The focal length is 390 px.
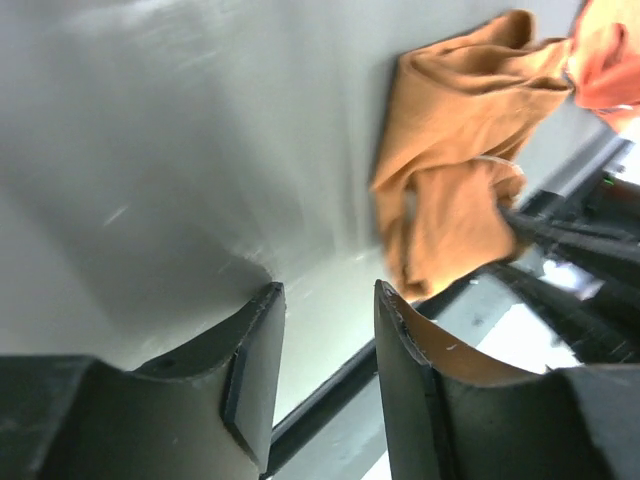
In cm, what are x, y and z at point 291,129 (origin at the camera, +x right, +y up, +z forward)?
(-1.1, 3.5, 12.4)

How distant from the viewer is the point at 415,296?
17.2 cm

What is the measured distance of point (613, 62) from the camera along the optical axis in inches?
11.35

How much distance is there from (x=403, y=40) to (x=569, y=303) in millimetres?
121

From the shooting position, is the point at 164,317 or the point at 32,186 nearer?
the point at 32,186

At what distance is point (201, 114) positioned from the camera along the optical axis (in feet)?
0.334

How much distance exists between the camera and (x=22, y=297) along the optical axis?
0.091 meters

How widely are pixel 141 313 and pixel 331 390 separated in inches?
6.35

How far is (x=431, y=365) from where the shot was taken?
71mm

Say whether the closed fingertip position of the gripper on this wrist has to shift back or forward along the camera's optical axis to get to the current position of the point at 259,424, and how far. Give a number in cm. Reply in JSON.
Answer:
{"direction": "back", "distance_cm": 5.2}

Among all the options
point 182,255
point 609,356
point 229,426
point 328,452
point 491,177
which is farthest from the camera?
point 328,452

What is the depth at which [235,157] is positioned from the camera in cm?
11.4

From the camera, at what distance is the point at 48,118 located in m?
0.080

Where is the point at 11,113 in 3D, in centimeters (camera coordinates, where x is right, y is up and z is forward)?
(-6.1, 2.5, 7.6)

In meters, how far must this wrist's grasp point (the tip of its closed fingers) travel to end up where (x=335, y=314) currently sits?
0.044

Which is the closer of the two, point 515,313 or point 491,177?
point 491,177

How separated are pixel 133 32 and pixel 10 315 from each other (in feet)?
0.233

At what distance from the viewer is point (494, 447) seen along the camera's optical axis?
0.047m

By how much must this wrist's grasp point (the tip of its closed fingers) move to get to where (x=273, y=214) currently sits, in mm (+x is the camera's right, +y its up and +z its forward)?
(-19, 28, -15)

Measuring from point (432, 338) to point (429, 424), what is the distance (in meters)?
0.029

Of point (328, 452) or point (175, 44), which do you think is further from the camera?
point (328, 452)

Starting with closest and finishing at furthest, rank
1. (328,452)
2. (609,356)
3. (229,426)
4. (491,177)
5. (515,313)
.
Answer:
(229,426) → (609,356) → (491,177) → (328,452) → (515,313)

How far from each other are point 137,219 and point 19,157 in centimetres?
2.9

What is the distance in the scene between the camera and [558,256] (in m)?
0.171

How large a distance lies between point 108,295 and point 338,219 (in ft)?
0.288

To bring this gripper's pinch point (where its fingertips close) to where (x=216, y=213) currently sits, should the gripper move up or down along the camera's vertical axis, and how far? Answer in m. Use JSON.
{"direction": "up", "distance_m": 0.027}

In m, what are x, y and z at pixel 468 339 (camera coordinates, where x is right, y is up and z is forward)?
(0.130, -0.090, 0.353)
